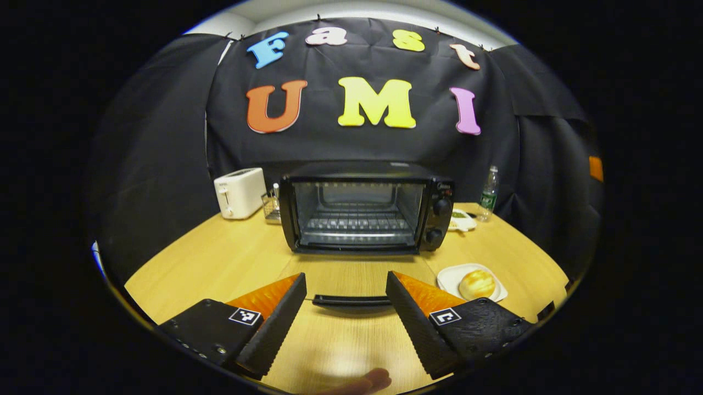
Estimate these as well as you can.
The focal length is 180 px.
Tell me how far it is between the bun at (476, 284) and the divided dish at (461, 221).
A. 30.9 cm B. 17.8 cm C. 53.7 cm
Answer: A
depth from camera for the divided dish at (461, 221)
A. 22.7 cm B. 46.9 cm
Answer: B
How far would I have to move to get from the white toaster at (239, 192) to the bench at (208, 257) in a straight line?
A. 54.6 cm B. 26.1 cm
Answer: B
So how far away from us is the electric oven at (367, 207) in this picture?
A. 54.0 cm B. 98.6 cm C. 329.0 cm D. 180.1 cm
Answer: A
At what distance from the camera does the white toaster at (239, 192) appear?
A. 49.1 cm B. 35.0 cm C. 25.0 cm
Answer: A
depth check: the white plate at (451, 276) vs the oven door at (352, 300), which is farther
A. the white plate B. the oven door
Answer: A
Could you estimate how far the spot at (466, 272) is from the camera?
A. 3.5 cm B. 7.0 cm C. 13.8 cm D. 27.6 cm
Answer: D
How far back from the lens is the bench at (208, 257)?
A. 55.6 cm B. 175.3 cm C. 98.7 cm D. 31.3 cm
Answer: D
